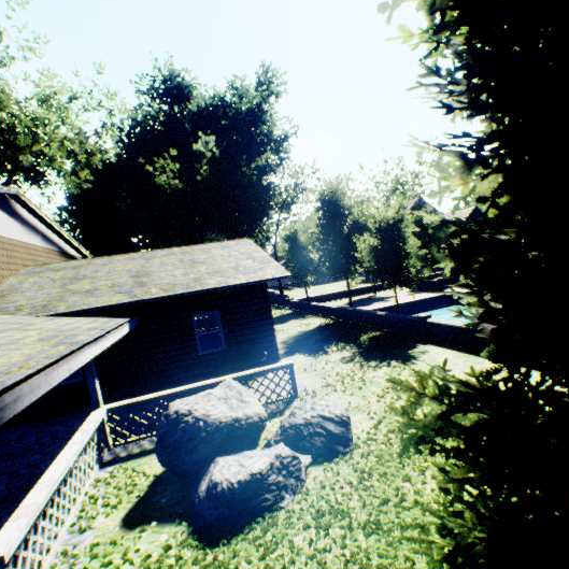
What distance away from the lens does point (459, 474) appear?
2737mm

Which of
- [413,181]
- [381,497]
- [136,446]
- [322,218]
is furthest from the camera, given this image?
[413,181]

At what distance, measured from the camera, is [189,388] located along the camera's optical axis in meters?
8.97

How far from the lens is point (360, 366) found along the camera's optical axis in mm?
11586

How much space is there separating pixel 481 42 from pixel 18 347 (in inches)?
308

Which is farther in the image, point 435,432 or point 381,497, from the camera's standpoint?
point 381,497

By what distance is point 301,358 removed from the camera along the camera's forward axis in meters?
14.1

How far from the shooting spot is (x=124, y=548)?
16.7 feet

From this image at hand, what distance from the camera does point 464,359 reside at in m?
10.5

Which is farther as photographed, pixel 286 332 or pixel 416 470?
pixel 286 332

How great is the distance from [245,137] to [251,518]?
168 feet

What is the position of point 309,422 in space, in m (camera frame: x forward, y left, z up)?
(6.80, -0.52, -2.80)

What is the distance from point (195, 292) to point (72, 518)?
7.14 metres

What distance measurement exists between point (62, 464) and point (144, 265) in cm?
1089

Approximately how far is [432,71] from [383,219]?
12562 millimetres

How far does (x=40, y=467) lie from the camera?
27.4 ft

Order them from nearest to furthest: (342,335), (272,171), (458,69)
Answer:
(458,69) < (342,335) < (272,171)

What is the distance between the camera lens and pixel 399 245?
1678cm

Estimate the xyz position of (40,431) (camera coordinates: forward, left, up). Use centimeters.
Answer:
(1084, 744, -455)

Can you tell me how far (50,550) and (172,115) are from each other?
5775 cm

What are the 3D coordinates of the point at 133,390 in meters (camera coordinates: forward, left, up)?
(11.83, 5.05, -3.63)

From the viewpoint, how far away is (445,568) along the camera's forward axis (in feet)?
12.1

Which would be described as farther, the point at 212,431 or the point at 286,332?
the point at 286,332
